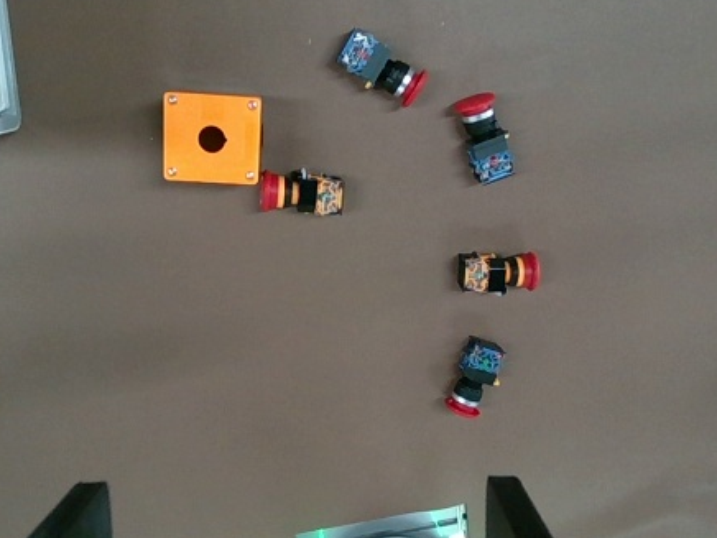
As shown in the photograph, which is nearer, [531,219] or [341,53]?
[341,53]

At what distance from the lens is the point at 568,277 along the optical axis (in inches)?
25.87

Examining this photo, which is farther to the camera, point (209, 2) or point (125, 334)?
point (125, 334)

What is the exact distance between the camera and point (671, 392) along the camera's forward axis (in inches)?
28.11

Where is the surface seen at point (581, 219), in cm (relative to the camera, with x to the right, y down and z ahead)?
(22.2, -5.0, 63.9)

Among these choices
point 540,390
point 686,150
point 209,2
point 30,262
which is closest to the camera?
point 209,2

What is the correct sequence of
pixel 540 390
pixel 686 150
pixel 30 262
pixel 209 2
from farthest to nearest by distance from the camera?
1. pixel 540 390
2. pixel 686 150
3. pixel 30 262
4. pixel 209 2

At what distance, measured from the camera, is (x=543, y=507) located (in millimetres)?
741

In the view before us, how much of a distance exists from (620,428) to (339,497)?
1.057 feet

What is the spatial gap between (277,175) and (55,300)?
0.247 m

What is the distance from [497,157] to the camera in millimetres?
586

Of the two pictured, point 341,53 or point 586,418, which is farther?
point 586,418

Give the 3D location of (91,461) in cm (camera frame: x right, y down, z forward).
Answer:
(-27.7, 19.9, 65.5)

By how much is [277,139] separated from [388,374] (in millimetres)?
266

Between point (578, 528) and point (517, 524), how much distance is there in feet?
2.343

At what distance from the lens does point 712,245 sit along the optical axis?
2.185 feet

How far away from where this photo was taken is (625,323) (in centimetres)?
68.1

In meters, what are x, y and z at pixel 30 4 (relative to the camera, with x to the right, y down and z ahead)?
(-0.278, -0.224, 0.523)

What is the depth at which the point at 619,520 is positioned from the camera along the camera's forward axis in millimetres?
759

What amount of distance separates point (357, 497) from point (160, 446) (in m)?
0.220

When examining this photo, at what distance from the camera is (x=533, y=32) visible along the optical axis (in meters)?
0.579

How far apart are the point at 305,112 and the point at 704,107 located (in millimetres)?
388

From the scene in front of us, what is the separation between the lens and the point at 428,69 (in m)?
0.578
